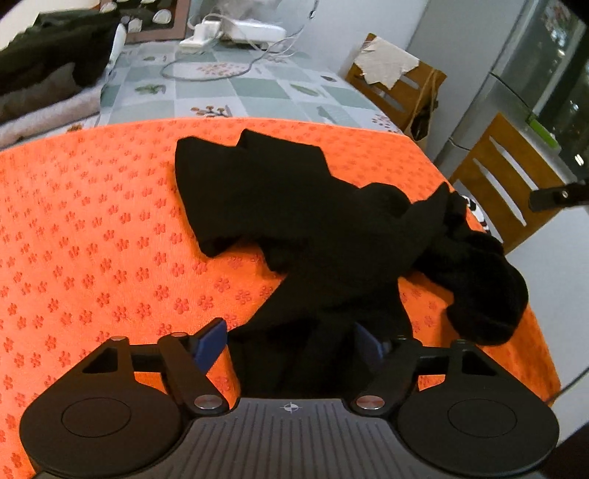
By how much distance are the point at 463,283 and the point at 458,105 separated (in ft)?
3.58

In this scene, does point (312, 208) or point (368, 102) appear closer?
point (312, 208)

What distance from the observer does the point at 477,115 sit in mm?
829

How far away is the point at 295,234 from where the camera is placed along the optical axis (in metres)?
0.20

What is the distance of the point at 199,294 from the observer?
18.6 centimetres

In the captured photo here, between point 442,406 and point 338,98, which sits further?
point 338,98

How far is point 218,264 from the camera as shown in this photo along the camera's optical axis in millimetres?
204

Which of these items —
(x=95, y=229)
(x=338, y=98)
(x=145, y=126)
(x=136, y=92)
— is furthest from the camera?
(x=338, y=98)

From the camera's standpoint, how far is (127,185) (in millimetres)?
224

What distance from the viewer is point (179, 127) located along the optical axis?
29.5 cm

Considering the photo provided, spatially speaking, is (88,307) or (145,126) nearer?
(88,307)

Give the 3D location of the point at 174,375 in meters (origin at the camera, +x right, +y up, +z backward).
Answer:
(-0.034, -0.035, -0.070)

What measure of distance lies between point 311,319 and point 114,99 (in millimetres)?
429

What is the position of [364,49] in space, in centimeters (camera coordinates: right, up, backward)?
(31.4, 87.7, -89.6)

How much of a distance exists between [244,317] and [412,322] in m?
0.14

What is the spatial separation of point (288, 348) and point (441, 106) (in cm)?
128.1

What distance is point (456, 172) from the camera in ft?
2.93

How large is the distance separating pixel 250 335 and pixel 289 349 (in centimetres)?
2.5

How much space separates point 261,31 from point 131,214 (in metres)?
0.63

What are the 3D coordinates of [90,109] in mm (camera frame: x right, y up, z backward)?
(-277, 204, -267)

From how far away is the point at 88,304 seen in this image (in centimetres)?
15.6

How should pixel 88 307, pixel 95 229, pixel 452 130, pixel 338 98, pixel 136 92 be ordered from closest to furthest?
pixel 88 307 → pixel 95 229 → pixel 136 92 → pixel 338 98 → pixel 452 130

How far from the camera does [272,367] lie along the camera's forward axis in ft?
0.50
